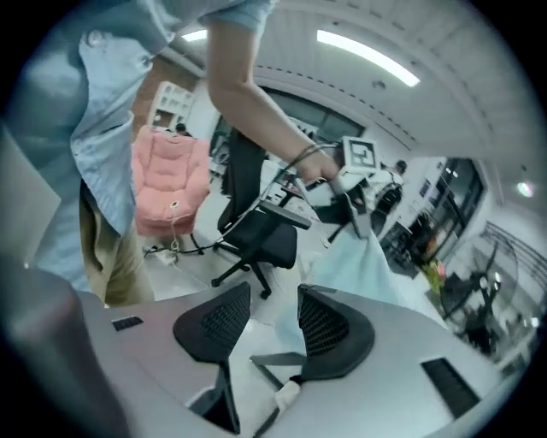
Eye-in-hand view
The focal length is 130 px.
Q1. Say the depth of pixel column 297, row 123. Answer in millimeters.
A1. I'd say 2596 mm.

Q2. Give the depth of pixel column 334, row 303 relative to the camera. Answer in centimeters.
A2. About 6.7 cm.

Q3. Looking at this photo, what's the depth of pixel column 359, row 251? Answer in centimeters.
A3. Maybe 20.9 cm.

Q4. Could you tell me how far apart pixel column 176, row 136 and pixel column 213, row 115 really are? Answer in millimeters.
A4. My estimate is 2577 mm.

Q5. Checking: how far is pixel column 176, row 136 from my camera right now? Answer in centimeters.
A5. 79.9 cm from the camera.

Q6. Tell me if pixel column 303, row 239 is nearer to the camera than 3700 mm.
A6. yes

